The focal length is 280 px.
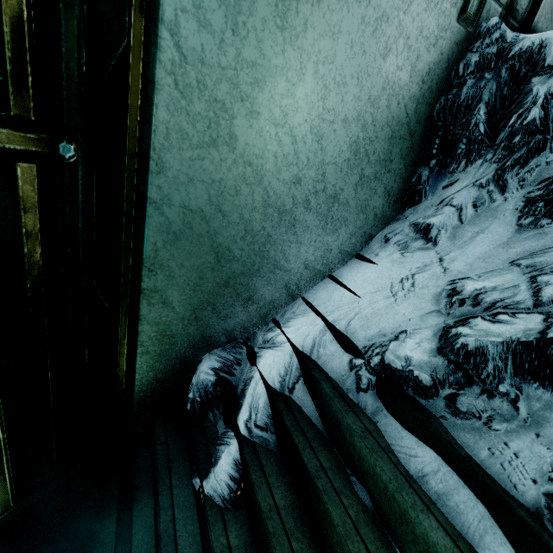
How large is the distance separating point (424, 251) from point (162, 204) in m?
1.23

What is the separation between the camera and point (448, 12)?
4.22 feet

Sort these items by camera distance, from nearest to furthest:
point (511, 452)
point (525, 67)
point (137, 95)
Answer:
point (511, 452), point (137, 95), point (525, 67)

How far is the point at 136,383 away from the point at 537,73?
2358 mm

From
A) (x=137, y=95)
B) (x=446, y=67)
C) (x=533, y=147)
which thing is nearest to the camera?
(x=137, y=95)

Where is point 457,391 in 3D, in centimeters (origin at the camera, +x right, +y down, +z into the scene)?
(60, 38, 92)

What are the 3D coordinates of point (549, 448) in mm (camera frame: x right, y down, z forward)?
(722, 453, 730)

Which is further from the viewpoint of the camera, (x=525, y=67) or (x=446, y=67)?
(x=446, y=67)

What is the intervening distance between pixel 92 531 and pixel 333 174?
1.95 meters

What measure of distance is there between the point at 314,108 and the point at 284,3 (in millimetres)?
358

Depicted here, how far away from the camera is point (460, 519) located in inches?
30.6

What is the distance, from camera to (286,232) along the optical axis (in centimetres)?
143

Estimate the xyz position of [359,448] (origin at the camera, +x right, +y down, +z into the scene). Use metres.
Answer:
(0.29, 0.61, 0.98)

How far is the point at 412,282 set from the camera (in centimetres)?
128

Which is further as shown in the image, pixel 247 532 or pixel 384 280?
pixel 384 280

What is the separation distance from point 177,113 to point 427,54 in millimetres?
1224

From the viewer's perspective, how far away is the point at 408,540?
794 millimetres

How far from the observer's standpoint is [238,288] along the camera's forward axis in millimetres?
1450

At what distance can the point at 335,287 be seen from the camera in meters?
1.57

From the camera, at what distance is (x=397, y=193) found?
5.30ft

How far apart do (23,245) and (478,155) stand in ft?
6.16

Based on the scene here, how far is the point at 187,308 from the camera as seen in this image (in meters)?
1.38

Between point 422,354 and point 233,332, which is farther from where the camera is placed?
point 233,332
